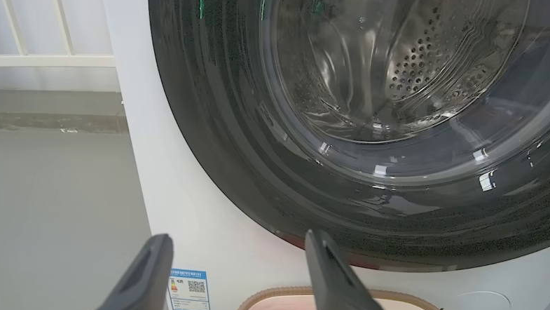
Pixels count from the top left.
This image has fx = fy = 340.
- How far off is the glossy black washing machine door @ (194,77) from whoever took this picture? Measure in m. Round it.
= 0.33
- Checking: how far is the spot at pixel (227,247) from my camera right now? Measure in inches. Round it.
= 18
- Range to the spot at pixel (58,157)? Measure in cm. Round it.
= 89
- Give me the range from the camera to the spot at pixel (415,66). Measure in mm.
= 373
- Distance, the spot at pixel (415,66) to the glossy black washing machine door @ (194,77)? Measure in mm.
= 223
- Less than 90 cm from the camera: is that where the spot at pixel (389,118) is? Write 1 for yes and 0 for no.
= 1
